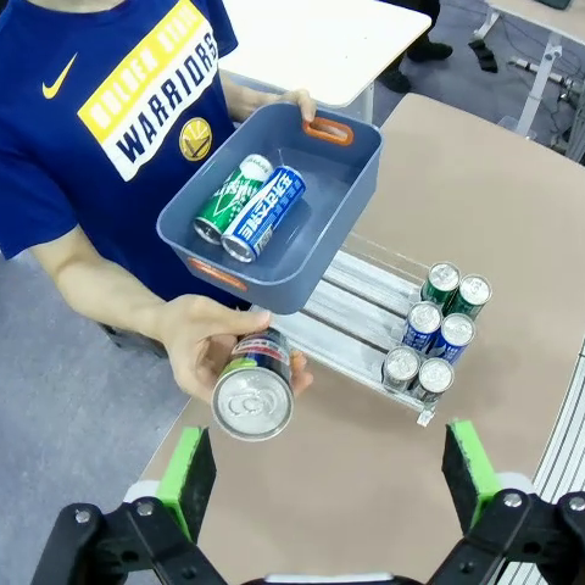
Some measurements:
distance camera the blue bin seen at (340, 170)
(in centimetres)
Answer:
Depth: 63.3cm.
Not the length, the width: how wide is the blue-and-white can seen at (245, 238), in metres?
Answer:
0.047m
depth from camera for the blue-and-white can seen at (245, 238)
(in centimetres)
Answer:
Its depth is about 52.2cm.
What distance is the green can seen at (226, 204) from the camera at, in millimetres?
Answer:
547mm, roughly.
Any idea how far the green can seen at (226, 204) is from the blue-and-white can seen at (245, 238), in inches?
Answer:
About 2.5in.
